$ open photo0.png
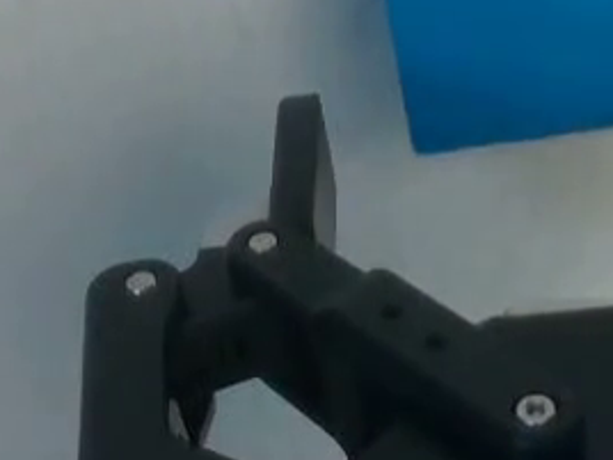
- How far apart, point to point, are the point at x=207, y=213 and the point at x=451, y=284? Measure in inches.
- 2.6 inches
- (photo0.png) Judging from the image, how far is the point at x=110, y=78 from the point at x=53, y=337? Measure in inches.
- 3.1 inches
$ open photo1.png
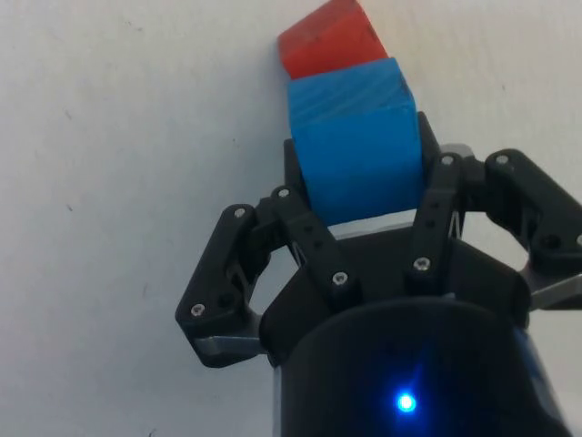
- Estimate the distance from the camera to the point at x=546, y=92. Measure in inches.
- 14.1 inches
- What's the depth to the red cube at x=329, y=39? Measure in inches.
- 11.1 inches
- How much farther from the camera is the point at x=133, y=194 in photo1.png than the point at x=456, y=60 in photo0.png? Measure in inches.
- 4.6 inches
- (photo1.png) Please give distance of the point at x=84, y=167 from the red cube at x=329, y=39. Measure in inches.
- 7.4 inches
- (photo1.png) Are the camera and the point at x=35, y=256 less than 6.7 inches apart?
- no
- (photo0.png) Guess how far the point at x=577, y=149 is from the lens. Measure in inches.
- 13.1 inches
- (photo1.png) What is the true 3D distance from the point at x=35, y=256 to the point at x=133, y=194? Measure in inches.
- 3.6 inches
